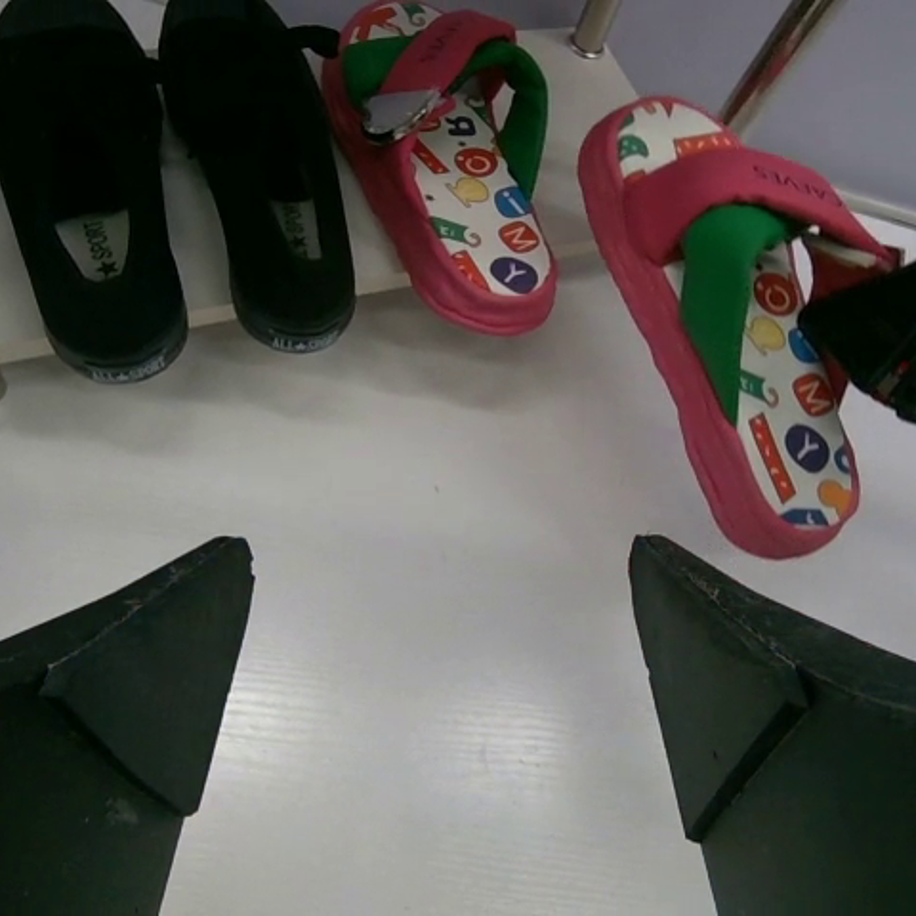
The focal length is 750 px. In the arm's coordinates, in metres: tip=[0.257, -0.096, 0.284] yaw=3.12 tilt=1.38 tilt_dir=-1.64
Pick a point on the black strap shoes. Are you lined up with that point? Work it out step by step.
Black strap shoes: at (84, 191)
Where the gripper would land if lowered vertically: (322, 742)
Gap right in the picture ≈ -0.148 m
Gap up in the picture ≈ 0.238 m
Picture right, in the arm's axes = (cos(yaw), sin(yaw)) = (cos(3.12), sin(3.12)) = (-1.000, 0.022)
Picture up, in the arm's axes = (-sin(yaw), cos(yaw)) = (-0.022, -1.000)
Move = gap right * picture right + gap up * picture up = -0.148 * (-1.000, 0.022) + 0.238 * (-0.022, -1.000) = (0.143, -0.241) m
New position = tip + move = (0.257, -0.096) + (0.143, -0.241) = (0.400, -0.337) m
Length of the move = sqrt(0.143^2 + (-0.241)^2) = 0.280 m
Lined up (within 0.02 m)? 0.280 >= 0.02, so no
